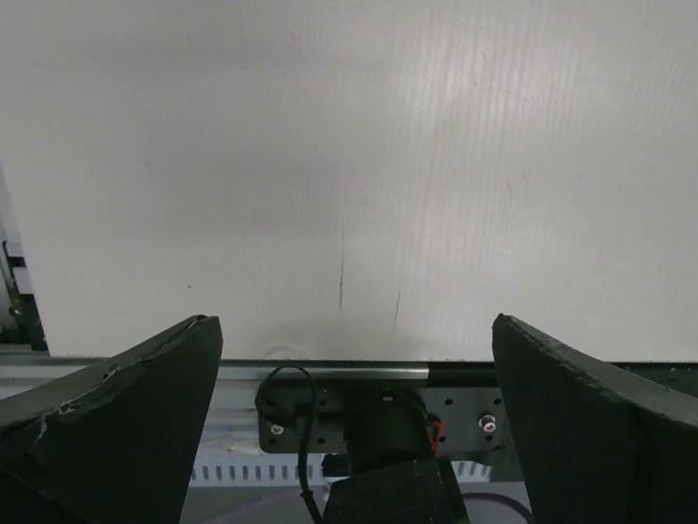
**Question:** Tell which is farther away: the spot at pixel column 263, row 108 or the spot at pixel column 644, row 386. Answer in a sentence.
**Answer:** As for the spot at pixel column 263, row 108 and the spot at pixel column 644, row 386, the farther away is the spot at pixel column 263, row 108.

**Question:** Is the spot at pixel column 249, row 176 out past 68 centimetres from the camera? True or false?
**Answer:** False.

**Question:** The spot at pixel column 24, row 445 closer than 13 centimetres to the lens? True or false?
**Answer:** True.

